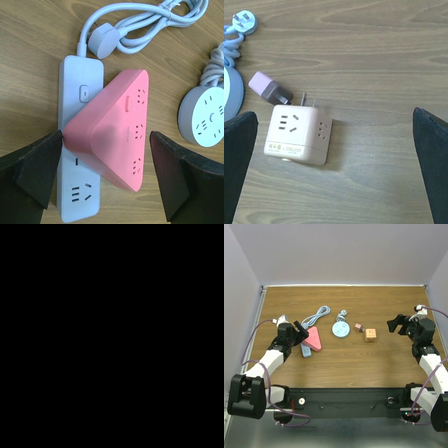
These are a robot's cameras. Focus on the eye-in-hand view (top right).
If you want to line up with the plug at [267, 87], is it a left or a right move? Easy: left.
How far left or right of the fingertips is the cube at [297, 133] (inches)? Roughly 1.6 in left for the cube at [297, 133].
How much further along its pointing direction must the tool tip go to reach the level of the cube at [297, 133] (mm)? Close to 58 mm.
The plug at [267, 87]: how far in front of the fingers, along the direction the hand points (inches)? Looks like 5.1 in.
